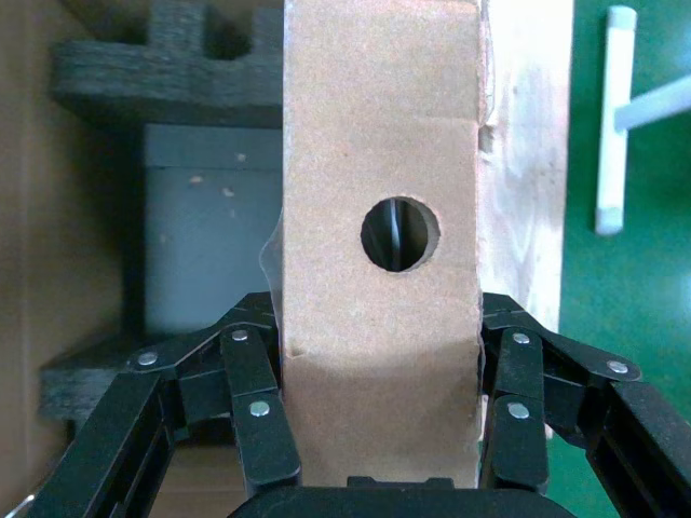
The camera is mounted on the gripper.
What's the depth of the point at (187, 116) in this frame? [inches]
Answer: 16.5 in
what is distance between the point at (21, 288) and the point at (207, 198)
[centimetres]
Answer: 18.2 cm
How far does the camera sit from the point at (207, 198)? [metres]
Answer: 0.465 m
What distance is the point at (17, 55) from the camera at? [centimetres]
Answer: 33.3 cm
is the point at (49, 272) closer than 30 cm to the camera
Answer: Nope
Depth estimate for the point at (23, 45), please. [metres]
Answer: 0.339 m
